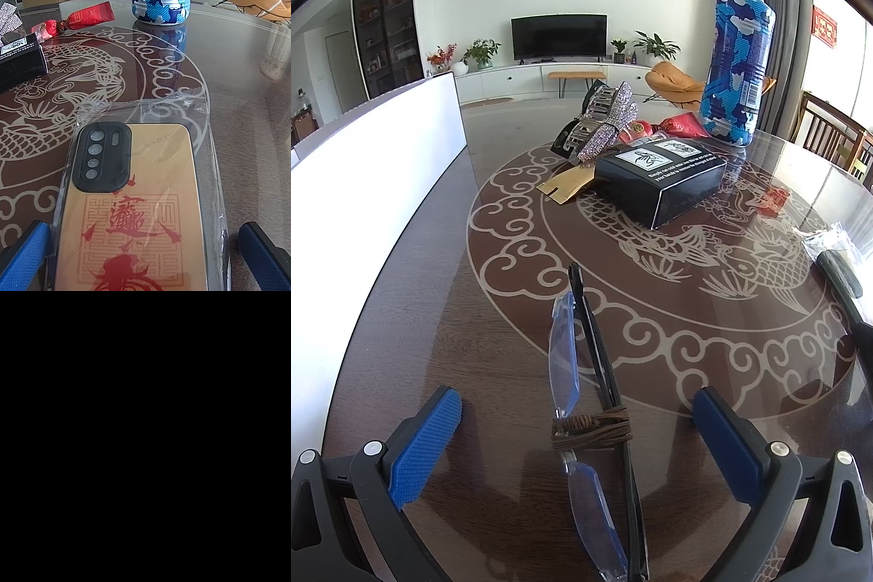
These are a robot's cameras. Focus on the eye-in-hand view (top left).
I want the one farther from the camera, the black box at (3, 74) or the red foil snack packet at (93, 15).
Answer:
the red foil snack packet
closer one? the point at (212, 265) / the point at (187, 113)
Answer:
the point at (212, 265)
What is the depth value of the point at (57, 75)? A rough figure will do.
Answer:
about 21 cm
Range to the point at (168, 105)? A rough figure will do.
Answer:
about 18 cm
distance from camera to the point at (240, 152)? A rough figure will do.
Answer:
about 15 cm
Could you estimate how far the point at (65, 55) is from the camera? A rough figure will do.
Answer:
about 24 cm
